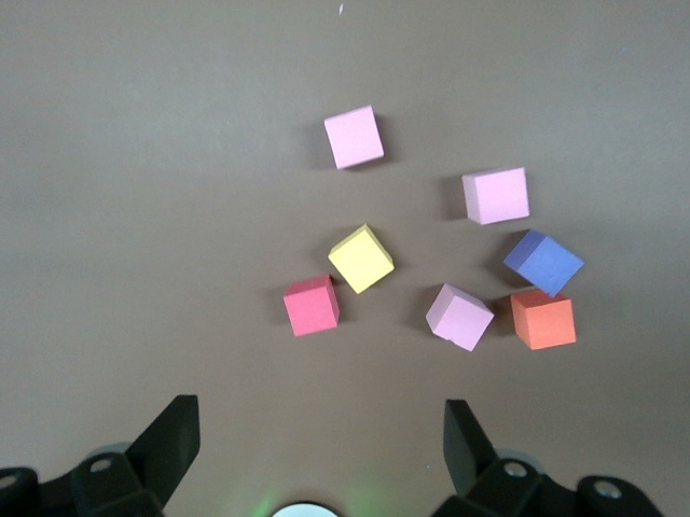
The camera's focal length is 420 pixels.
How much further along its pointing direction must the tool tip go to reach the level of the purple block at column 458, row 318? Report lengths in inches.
approximately 15.2 inches

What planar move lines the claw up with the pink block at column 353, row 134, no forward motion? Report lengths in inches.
right 0.6 inches, up 7.4 inches

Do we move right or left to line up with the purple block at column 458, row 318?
right

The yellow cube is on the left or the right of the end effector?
right

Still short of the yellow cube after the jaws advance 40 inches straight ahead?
no

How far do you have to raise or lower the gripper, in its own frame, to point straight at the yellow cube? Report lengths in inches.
up 1.4 inches

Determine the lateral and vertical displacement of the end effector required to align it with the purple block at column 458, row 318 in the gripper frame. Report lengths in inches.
right 6.1 inches, down 1.8 inches

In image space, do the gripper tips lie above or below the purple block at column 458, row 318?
below

